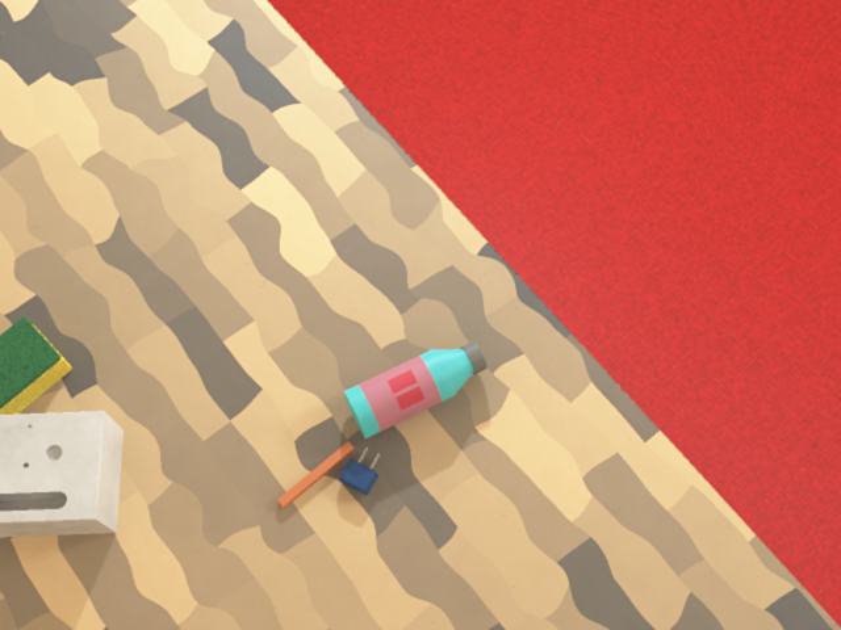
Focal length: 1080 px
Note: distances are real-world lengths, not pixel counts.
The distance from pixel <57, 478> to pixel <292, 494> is 0.211 m.
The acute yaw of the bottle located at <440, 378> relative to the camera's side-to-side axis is 27°.
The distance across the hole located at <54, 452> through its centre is 0.015 m.
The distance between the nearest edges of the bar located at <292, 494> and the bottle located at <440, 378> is 0.014 m.
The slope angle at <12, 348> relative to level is 0°.
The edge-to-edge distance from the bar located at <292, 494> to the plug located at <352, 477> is 0.006 m.
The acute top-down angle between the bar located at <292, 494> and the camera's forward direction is 52°.
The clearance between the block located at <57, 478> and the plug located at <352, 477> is 0.209 m.
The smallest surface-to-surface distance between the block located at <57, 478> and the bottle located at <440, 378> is 0.217 m.
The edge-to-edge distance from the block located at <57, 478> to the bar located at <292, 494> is 0.151 m.
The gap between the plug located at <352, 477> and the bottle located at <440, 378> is 0.008 m.
